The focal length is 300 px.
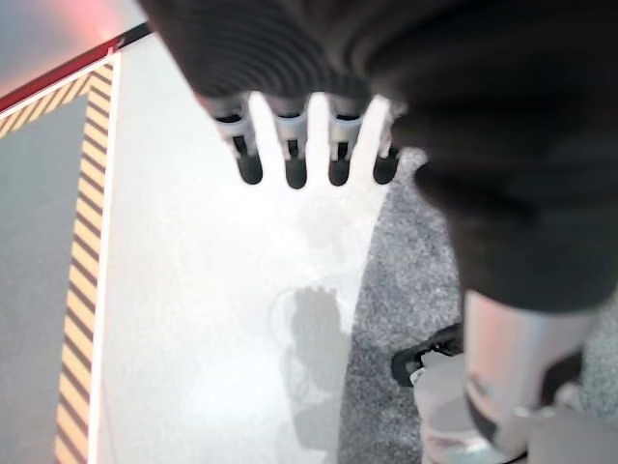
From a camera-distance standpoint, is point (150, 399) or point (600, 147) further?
point (150, 399)

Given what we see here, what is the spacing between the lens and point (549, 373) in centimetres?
12.0

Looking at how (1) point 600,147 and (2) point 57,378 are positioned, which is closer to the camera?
(1) point 600,147

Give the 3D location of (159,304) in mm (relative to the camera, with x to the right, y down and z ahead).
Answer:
(-360, 120, 703)

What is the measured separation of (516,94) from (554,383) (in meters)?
0.12

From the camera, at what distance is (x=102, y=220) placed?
789 millimetres

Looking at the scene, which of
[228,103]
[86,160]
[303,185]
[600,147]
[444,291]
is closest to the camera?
[600,147]

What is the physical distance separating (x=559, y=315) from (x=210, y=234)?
0.71 meters

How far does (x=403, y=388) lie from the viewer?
0.57 m

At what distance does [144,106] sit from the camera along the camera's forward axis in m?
0.87

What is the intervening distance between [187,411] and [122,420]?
0.16 metres

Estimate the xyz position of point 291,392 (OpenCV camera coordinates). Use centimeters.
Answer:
(-4.8, 27.9, 60.1)

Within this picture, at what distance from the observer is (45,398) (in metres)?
0.69

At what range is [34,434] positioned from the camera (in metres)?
0.67

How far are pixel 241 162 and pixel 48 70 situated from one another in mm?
1227

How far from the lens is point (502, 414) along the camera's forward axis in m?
0.15

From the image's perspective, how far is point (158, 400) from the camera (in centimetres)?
64.6

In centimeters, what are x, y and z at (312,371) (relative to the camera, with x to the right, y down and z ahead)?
(-0.6, 23.9, 60.4)

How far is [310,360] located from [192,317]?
0.927ft

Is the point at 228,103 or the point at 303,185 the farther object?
the point at 303,185

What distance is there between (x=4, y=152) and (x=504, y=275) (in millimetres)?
1331

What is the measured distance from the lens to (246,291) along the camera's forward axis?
67.1 cm

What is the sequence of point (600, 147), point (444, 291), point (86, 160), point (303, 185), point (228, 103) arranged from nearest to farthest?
point (600, 147), point (228, 103), point (303, 185), point (444, 291), point (86, 160)
